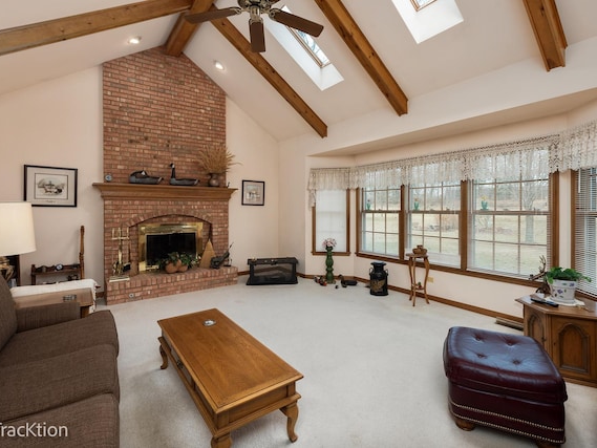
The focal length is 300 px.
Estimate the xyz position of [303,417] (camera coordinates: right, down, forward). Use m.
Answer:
(0.04, 1.29, 2.03)

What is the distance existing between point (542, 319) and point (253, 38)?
141 inches

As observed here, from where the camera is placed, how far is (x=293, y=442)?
5.97 feet

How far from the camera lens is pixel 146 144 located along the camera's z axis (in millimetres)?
5297

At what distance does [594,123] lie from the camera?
2836 millimetres

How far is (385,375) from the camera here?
252 centimetres

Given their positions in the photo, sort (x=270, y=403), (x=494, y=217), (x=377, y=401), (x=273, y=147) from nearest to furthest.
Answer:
1. (x=270, y=403)
2. (x=377, y=401)
3. (x=494, y=217)
4. (x=273, y=147)

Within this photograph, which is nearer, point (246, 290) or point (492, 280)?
point (492, 280)

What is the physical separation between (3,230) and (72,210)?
2818mm

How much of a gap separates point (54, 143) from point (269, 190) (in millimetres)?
3631

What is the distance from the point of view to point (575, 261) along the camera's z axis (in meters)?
3.16

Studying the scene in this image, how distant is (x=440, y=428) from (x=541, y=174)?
3124 mm

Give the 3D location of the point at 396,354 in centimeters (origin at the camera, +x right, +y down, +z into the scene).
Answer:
(94, 124, 287)

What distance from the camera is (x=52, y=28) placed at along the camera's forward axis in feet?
10.7

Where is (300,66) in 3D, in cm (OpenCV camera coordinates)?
(4, -240, 464)

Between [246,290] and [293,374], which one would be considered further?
[246,290]

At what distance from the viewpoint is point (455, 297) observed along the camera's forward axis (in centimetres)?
429

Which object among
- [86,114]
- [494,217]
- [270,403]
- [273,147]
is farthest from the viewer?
[273,147]

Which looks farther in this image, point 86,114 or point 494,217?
point 86,114

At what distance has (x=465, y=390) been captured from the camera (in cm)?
188

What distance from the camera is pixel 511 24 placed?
284 centimetres

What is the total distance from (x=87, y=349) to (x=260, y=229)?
4.69 m

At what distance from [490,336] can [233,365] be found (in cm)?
193
